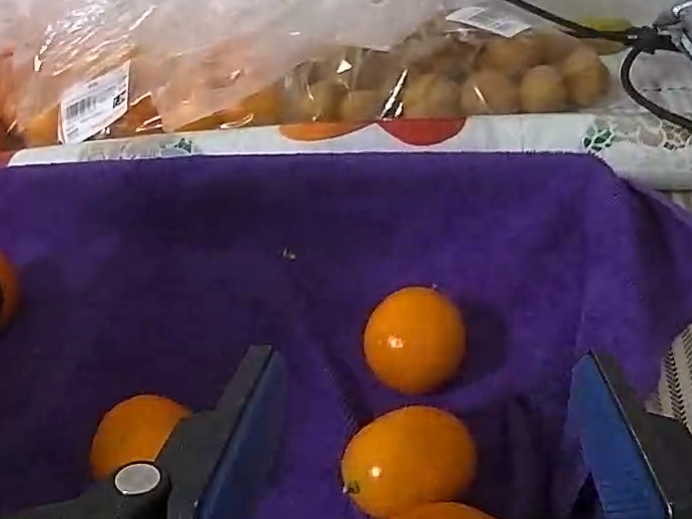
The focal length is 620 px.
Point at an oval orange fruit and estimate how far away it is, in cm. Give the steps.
Pixel: (415, 336)
Opposite edges: (364, 340), (465, 340)
Apparent size = 465 − 364 = 101 px
Real size ≈ 3.0 cm
Depth = focal length × real size ÷ apparent size = 620 × 3.0 ÷ 101 = 18.4 cm
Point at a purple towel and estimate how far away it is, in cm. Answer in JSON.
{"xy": [158, 269], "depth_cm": 24.1}
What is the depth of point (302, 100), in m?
0.288
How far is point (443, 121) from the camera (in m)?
0.254
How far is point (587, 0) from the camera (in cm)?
27.5
